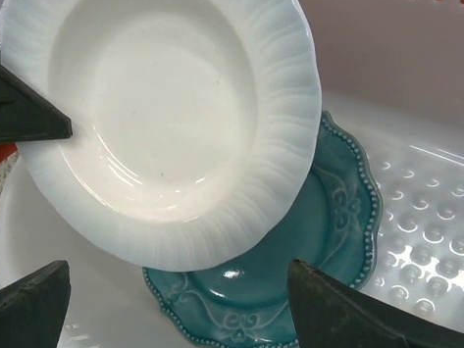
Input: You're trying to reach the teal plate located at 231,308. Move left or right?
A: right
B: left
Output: A
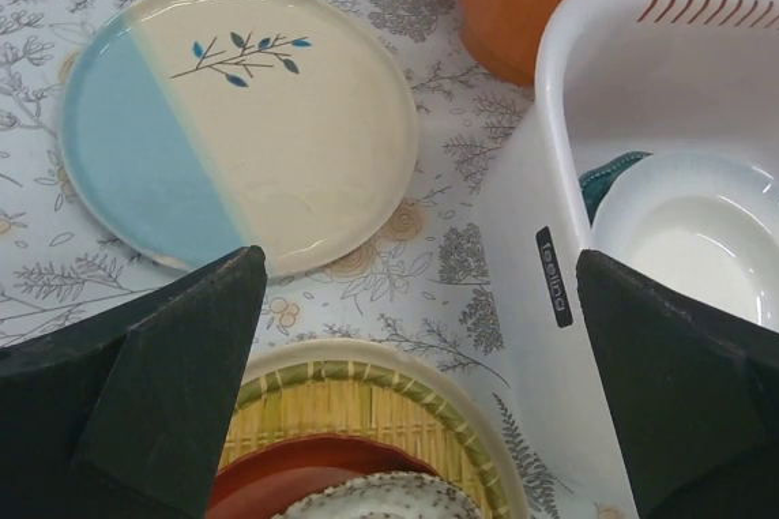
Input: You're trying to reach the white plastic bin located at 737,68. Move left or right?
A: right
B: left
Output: A
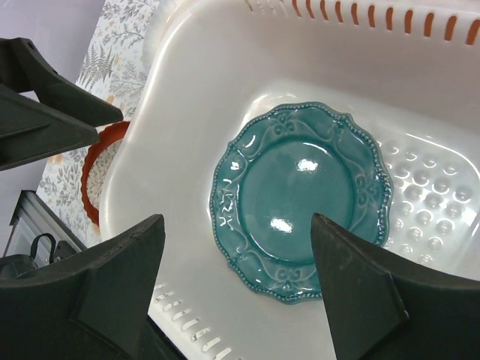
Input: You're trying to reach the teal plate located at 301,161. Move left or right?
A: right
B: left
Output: A
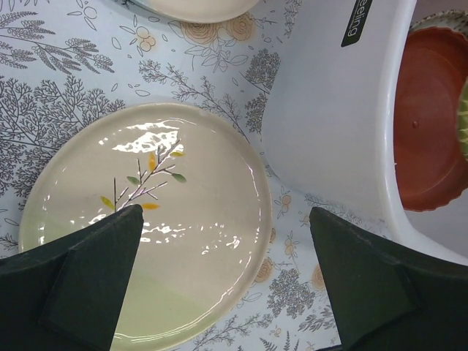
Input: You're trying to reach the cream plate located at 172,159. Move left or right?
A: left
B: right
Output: A
